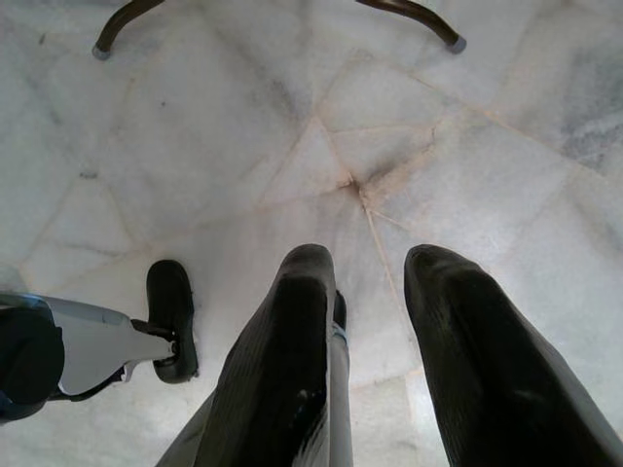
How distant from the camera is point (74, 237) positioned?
68.6 centimetres

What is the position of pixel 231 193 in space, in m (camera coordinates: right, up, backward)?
(-0.143, 0.064, -0.679)

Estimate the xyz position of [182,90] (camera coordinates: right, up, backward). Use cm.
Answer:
(-23.5, 25.0, -70.1)

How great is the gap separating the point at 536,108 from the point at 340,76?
0.341m

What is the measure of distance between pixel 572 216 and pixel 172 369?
2.277 feet

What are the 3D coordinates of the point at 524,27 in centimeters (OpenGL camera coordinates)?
(36.8, 35.6, -68.7)

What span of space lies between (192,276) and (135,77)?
37.7 centimetres

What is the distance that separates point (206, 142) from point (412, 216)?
377mm

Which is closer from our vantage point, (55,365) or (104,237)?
(55,365)

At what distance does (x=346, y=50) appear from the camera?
69.5 cm

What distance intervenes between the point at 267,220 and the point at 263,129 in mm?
160

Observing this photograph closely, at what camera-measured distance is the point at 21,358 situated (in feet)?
0.983

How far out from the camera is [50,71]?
28.38 inches

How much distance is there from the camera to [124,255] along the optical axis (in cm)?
67.9

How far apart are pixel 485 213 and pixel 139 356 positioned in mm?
560

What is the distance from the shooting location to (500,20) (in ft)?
2.263

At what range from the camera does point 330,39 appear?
698 millimetres

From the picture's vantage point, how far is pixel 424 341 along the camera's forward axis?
8.3 centimetres

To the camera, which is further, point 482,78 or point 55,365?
point 482,78

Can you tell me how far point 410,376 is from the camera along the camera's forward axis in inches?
24.91

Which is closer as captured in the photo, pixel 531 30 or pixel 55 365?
pixel 55 365
